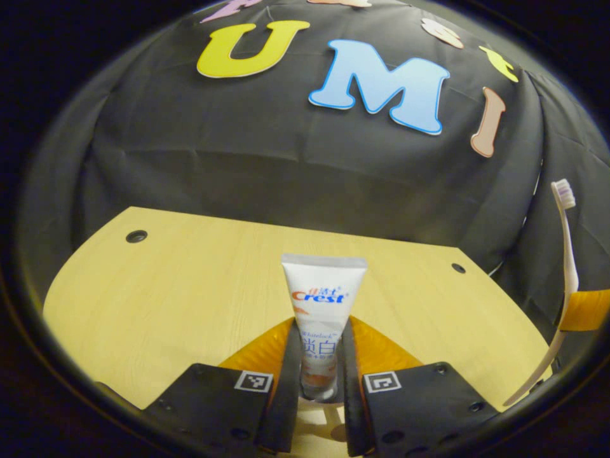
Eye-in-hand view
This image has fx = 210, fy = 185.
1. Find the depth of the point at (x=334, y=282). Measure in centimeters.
~9.4 cm
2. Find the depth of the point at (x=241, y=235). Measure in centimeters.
~45.0 cm
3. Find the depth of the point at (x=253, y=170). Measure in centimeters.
~52.3 cm
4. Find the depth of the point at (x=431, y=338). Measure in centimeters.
~25.0 cm
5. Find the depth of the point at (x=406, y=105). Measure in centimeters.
~41.2 cm
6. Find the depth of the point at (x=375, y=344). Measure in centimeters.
~9.5 cm
